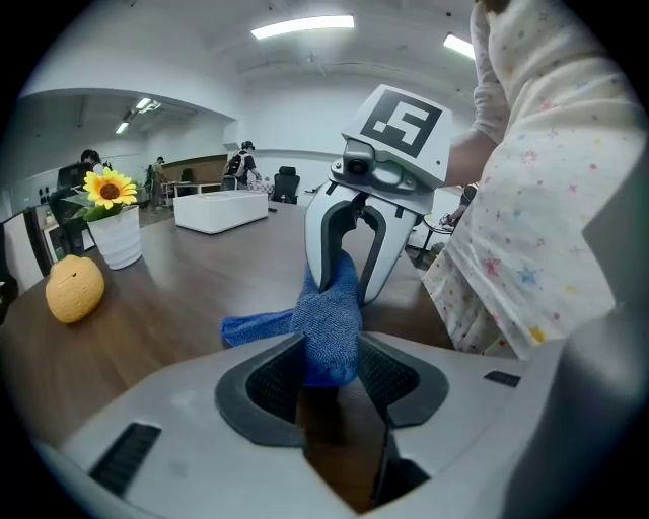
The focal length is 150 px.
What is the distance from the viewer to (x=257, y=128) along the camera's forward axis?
2.326m

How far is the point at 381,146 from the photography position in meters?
0.102

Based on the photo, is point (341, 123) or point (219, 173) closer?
point (341, 123)

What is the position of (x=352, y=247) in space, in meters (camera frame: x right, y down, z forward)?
(0.061, -0.029, 0.378)

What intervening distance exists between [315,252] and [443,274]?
0.200m

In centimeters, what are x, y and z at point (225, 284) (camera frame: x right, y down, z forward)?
(-14.4, 3.5, 19.1)

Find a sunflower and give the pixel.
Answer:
[113, 223]

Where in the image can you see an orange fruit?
(75,289)

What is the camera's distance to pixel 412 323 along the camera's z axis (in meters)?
0.178

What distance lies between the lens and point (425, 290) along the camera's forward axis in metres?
0.252

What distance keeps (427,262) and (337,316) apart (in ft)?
9.567

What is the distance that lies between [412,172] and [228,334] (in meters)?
0.229

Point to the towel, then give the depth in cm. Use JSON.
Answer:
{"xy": [331, 322], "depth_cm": 11.9}

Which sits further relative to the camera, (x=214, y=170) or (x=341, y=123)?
(x=214, y=170)

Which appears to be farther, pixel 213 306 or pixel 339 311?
pixel 213 306

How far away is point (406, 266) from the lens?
1.096ft

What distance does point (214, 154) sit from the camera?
264.5 cm

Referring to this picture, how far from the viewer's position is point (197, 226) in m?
0.327

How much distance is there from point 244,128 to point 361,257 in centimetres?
378.9

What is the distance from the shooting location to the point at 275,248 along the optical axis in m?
0.312
